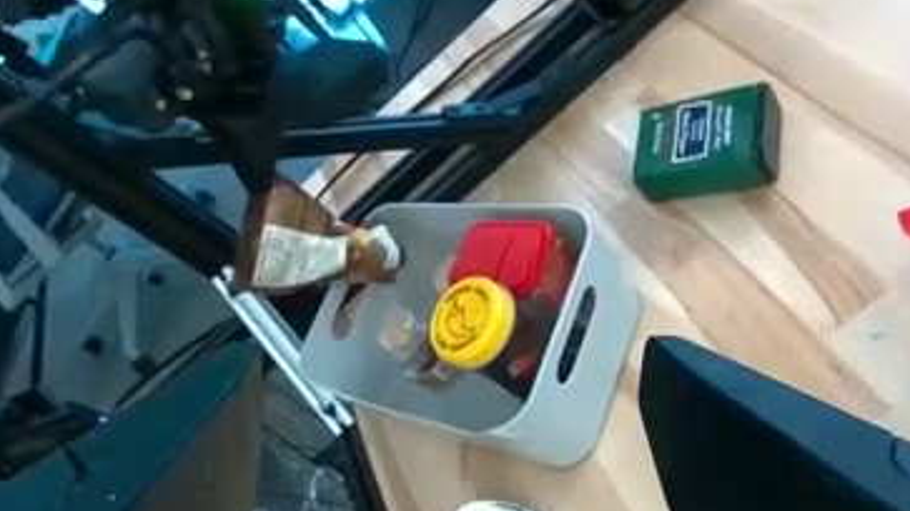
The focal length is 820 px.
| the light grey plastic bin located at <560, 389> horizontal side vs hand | Right |
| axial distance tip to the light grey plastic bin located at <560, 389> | 288mm |
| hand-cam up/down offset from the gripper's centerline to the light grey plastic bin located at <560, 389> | 171mm down |
